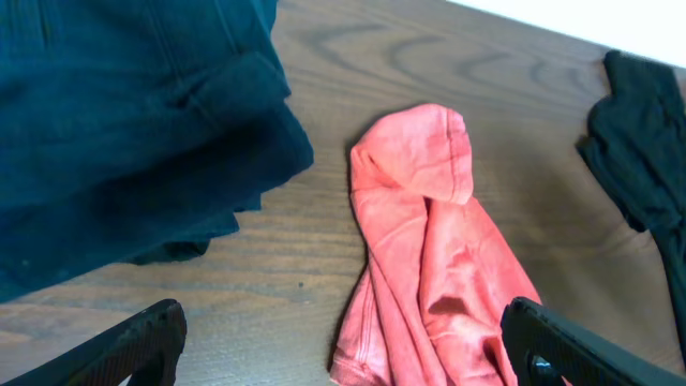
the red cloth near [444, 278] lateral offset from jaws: Right by 89 millimeters.
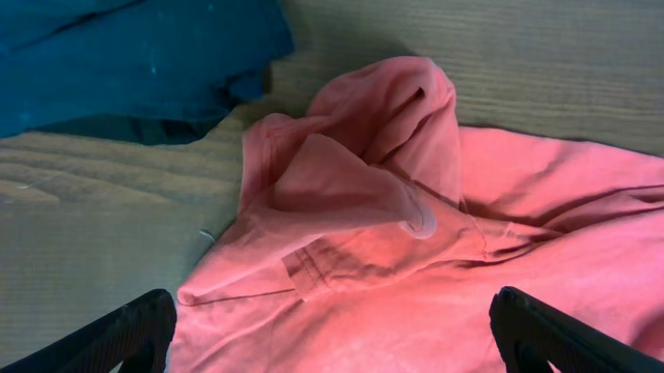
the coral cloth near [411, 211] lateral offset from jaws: Right by 42 millimeters.
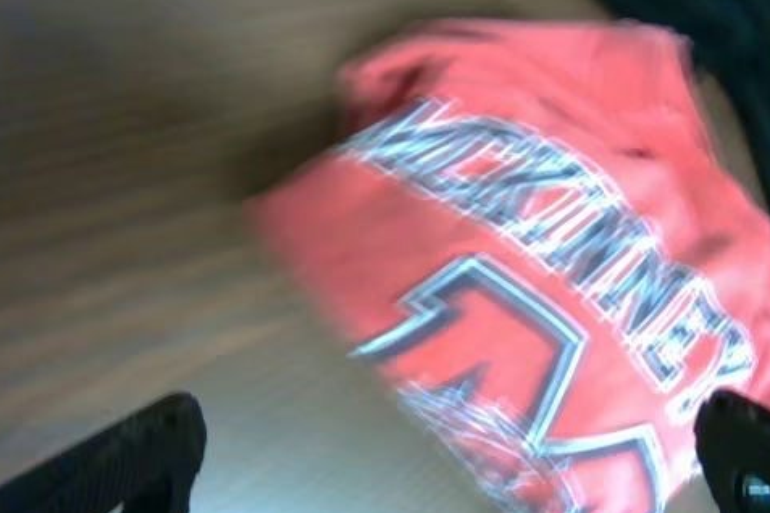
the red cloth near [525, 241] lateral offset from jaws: Right by 27 millimeters.
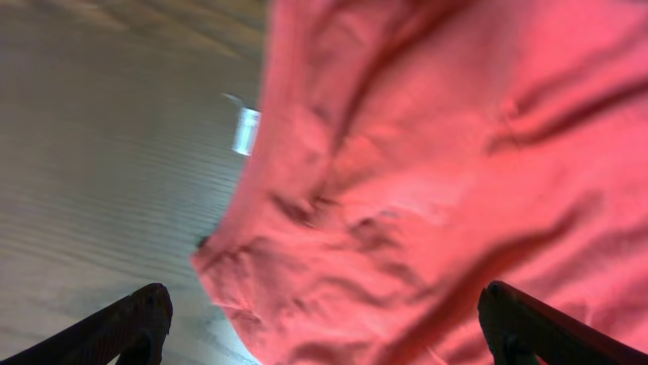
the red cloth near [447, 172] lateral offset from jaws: Right by 91 millimeters.
